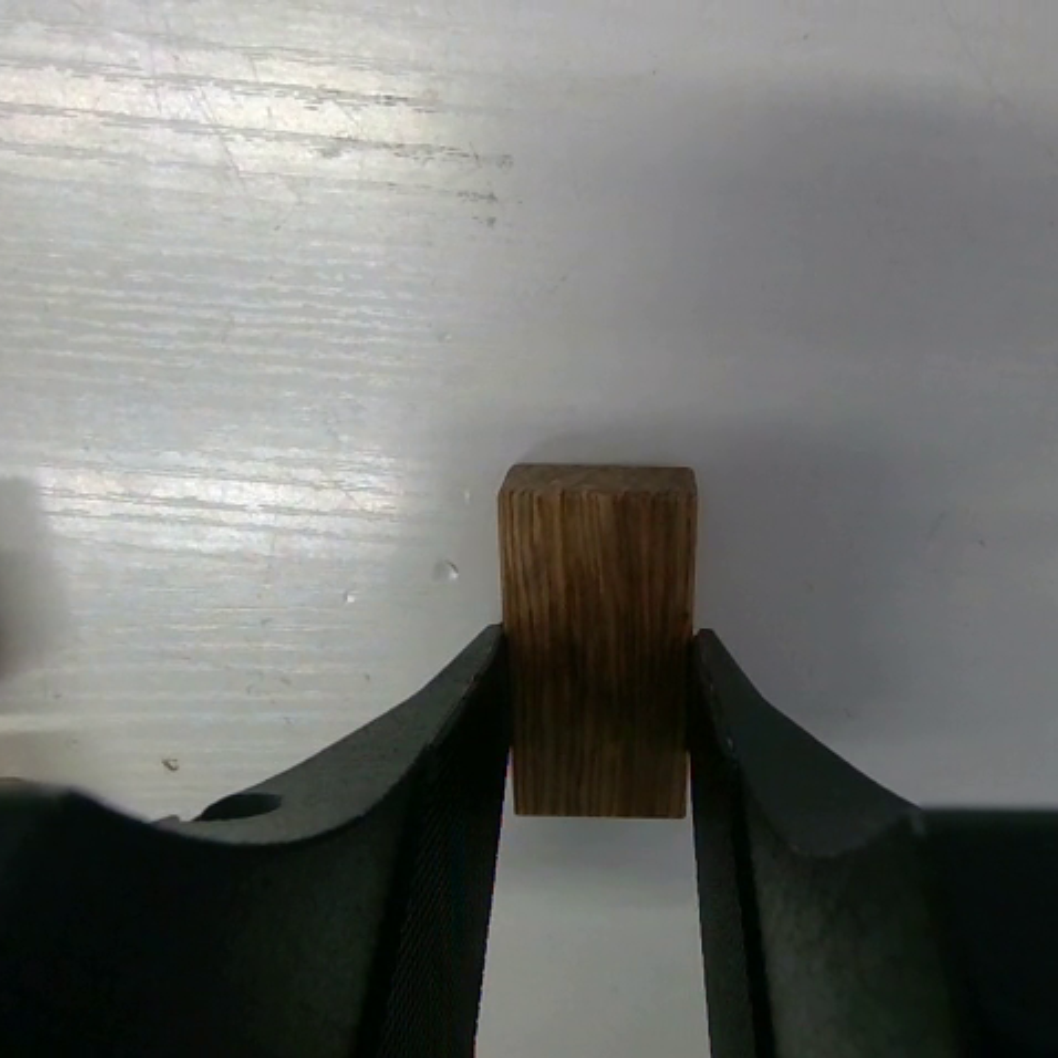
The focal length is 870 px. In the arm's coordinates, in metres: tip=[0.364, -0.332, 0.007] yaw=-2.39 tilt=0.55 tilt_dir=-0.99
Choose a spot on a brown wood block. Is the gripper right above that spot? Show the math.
Brown wood block: at (596, 536)
Spot straight below the gripper: (599, 639)
Gap right in the picture ≈ -0.002 m
Gap up in the picture ≈ 0.025 m
Picture right, in the arm's axes = (cos(yaw), sin(yaw)) = (cos(-2.39), sin(-2.39)) = (-0.731, -0.683)
Picture up, in the arm's axes = (-sin(yaw), cos(yaw)) = (0.683, -0.731)
Move = gap right × picture right + gap up × picture up = -0.002 × (-0.731, -0.683) + 0.025 × (0.683, -0.731) = (0.019, -0.017) m
Target = tip + move = (0.364, -0.332) + (0.019, -0.017) = (0.383, -0.349) m
Length of the move = √(0.019² + (-0.017)²) = 0.025 m
Lined up (within 0.02 m)? 0.025 ≥ 0.02, so no
